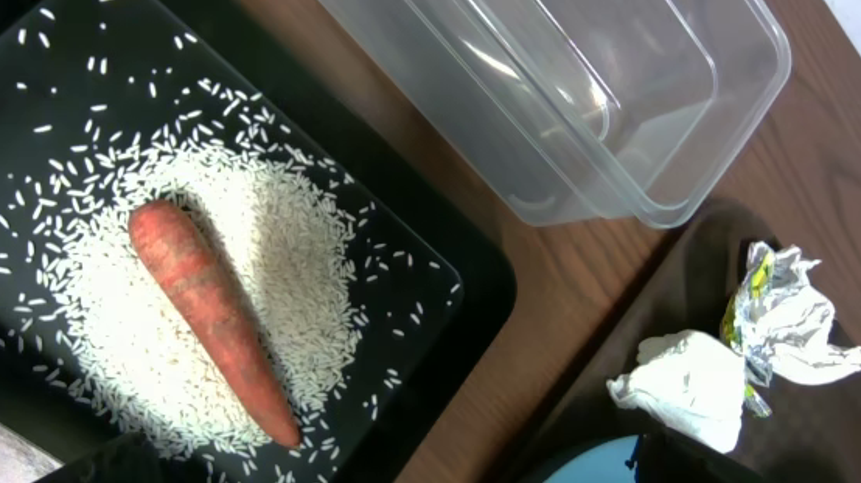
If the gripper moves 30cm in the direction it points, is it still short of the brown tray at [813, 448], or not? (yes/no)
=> No.
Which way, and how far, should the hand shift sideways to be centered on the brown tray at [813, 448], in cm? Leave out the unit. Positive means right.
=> 31.7
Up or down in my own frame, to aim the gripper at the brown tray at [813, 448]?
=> down
